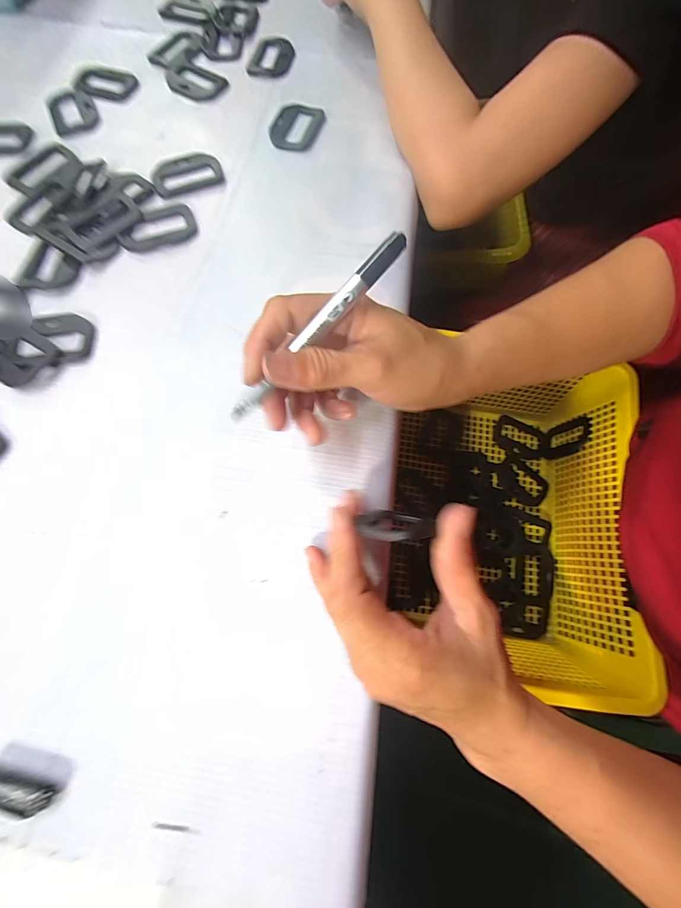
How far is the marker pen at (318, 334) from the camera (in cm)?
18.4
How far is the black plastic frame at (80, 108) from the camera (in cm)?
35.1
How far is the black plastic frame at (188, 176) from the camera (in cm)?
32.3
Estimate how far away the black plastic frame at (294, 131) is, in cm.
34.6
